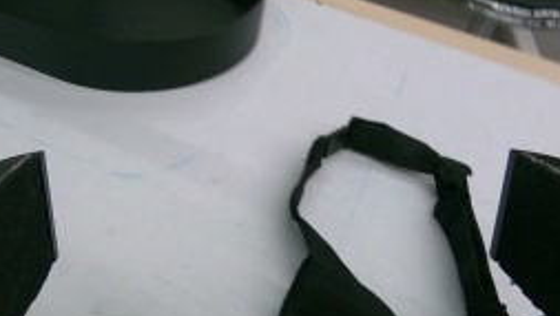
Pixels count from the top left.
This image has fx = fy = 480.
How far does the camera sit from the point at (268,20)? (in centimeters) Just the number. 30.4
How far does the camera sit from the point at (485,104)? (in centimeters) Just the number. 28.0
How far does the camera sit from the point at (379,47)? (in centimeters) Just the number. 30.5
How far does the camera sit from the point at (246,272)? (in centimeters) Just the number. 17.5
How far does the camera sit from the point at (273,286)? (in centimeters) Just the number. 17.4
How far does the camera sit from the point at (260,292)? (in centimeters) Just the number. 17.1
